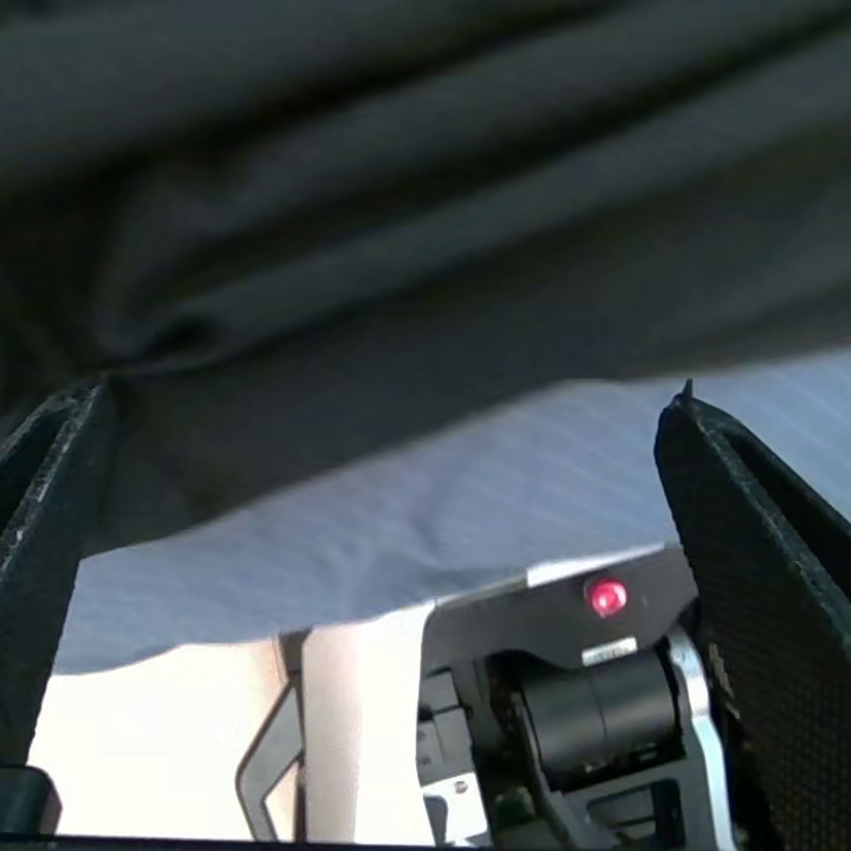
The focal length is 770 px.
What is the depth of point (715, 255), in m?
0.130
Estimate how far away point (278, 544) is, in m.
0.168
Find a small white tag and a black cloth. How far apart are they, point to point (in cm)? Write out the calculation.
Small white tag: pixel (610, 651), depth ≈ 55.3 cm
Black cloth: pixel (337, 214), depth ≈ 12.2 cm
Difference across the image ≈ 28.1 cm
Depth difference = 55.3 - 12.2 = 43.1 cm
Total distance = √(difference across the image² + depth difference²) = √(28.1² + 43.1²) = 51.5 cm
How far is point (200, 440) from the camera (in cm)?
13.6
